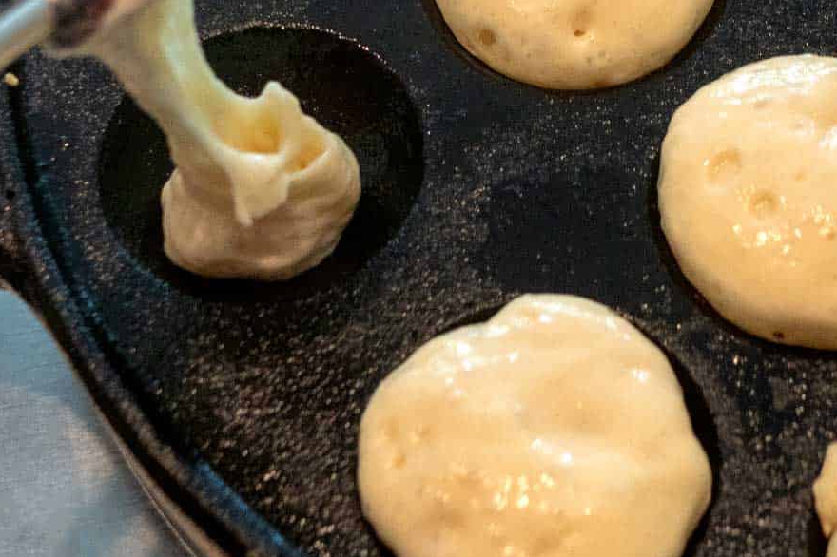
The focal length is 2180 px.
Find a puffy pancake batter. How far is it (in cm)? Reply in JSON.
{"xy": [535, 467], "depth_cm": 30.1}
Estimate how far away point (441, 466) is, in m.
0.30
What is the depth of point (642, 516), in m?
0.30
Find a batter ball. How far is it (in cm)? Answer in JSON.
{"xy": [815, 203], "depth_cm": 32.2}
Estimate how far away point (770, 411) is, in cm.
31.4
